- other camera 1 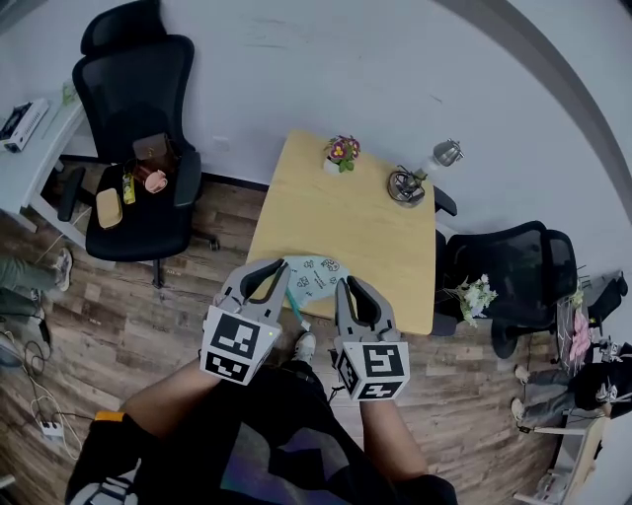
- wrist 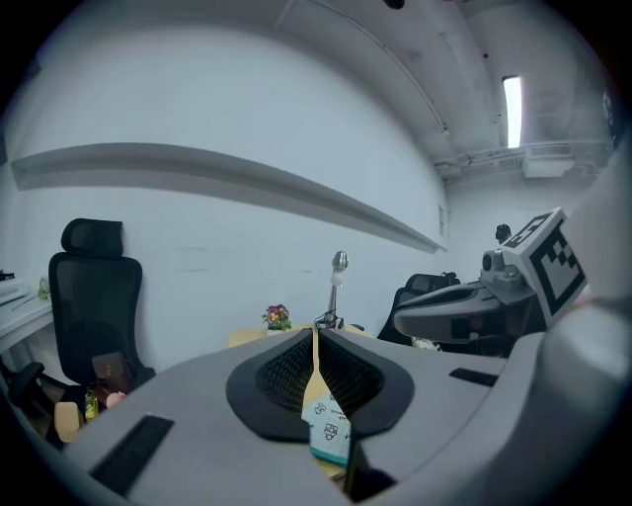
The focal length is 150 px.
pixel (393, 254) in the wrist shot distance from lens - 152.8cm.
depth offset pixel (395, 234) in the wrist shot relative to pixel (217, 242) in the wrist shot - 87.9cm.
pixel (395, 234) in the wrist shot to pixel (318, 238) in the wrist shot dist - 104.4cm.
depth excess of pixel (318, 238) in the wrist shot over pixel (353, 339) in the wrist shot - 90.2cm.
